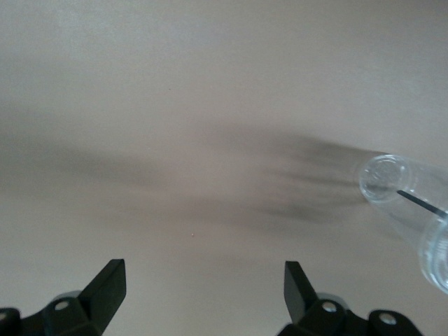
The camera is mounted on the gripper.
The cup at (414, 203) has a depth from the camera of 34.0 centimetres.
The side-to-side move that centers the gripper on the cup at (414, 203) is 25.1 centimetres right.
